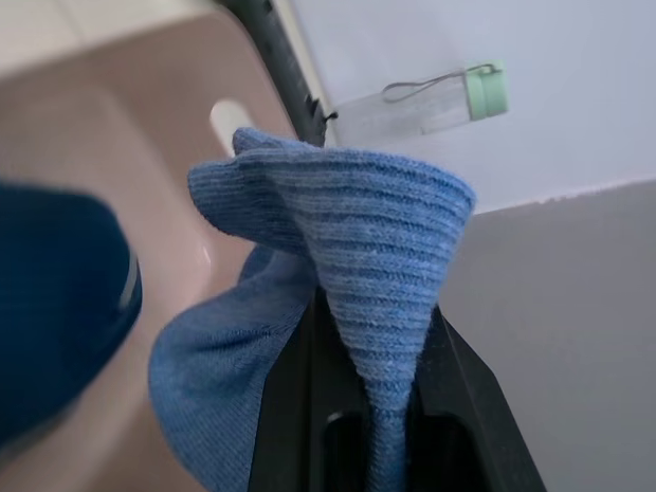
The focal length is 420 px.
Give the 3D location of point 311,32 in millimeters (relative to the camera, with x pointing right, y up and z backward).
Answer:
(-23, 303, -581)

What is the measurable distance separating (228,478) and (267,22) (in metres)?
0.43

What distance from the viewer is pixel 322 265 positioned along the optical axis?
0.208 ft

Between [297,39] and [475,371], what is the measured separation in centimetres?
59.9

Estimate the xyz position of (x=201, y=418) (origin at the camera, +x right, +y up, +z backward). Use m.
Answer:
(-0.027, -0.038, -0.090)

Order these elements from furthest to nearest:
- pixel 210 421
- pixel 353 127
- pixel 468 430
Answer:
pixel 353 127
pixel 210 421
pixel 468 430

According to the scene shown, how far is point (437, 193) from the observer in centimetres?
6.0

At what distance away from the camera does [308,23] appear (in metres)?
0.57

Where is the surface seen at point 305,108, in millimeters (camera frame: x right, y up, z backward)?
(-26, 157, -472)

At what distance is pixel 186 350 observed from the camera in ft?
0.33

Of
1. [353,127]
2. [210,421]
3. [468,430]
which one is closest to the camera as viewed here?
[468,430]

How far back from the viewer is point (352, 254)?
0.06 meters

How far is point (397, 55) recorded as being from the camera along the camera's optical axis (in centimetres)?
58.1

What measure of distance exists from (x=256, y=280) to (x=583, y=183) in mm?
681

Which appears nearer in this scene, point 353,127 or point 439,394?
point 439,394

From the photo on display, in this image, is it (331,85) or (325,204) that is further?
(331,85)

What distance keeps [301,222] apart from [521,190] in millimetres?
689

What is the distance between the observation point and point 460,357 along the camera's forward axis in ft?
0.21

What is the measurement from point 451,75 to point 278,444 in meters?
0.53

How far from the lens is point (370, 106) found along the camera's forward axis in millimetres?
545

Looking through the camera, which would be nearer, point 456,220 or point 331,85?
point 456,220

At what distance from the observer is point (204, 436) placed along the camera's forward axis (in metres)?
0.09
